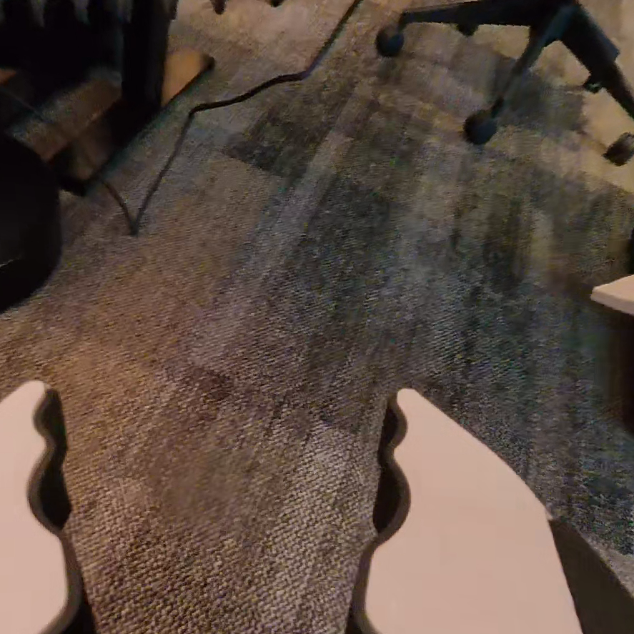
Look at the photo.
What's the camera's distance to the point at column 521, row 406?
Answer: About 93.7cm from the camera.
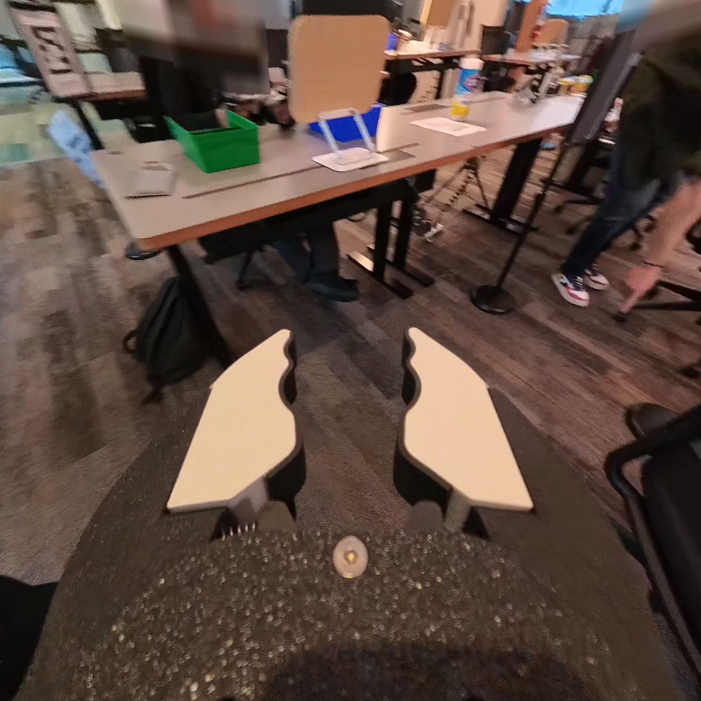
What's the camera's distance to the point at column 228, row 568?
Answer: About 4.8cm from the camera.
